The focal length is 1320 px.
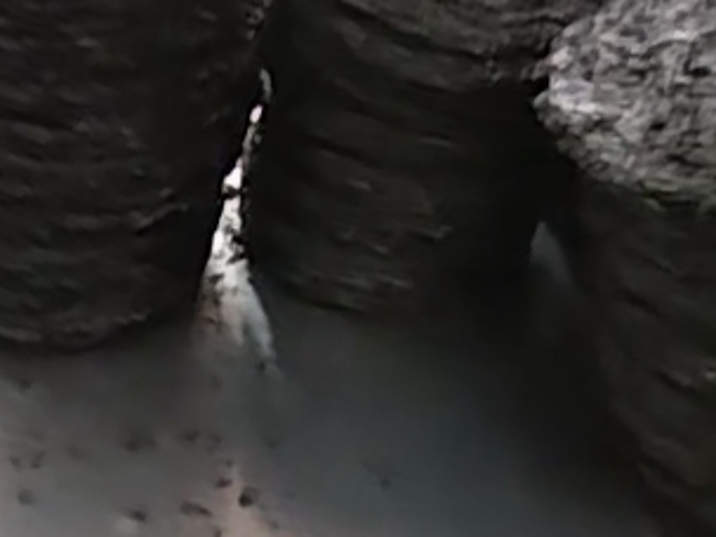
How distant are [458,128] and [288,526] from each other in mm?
249

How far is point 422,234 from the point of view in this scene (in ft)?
2.739

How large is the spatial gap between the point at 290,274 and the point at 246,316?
42 millimetres

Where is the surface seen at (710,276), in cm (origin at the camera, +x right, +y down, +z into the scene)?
(16.3, 0.4, 61.4)

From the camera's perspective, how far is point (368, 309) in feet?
2.951

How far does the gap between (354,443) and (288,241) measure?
0.464 feet

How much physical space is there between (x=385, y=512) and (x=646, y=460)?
16.2 cm

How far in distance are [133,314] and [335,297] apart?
0.458 feet

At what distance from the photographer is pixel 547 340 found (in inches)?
34.34

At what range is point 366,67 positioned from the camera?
2.340ft

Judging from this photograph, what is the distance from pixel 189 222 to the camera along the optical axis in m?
0.822

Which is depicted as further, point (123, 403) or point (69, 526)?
point (123, 403)

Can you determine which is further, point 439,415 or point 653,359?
point 439,415

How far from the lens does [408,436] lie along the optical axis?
84.6 centimetres

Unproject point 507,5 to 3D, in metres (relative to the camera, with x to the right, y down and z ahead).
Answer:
(0.082, -0.144, 0.721)

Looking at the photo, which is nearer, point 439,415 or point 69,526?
point 69,526

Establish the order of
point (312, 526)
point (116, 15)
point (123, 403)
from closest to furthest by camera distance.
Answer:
point (116, 15)
point (312, 526)
point (123, 403)

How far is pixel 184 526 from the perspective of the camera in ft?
2.482

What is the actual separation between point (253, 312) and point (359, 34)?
10.22 inches

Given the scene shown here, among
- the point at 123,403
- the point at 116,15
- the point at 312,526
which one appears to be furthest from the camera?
the point at 123,403

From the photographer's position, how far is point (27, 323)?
2.722ft

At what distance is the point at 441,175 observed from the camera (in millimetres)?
786

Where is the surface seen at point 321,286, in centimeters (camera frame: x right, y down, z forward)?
(-2.5, 1.2, 89.6)
